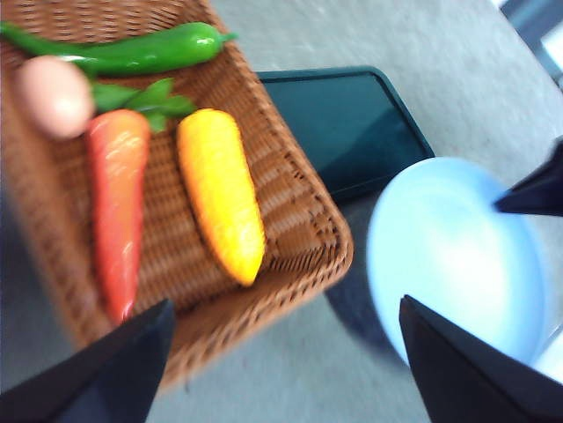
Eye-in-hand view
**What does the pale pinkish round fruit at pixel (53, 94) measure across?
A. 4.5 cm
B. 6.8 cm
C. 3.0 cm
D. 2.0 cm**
A

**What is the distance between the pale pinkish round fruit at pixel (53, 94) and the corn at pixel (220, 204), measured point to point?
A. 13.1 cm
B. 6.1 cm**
A

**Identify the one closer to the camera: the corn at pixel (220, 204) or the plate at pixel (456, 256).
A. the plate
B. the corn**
B

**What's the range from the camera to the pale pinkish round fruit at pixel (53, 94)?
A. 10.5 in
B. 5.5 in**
A

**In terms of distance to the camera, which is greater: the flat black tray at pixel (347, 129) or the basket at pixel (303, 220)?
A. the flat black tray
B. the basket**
A

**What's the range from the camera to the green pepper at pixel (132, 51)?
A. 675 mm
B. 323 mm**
B

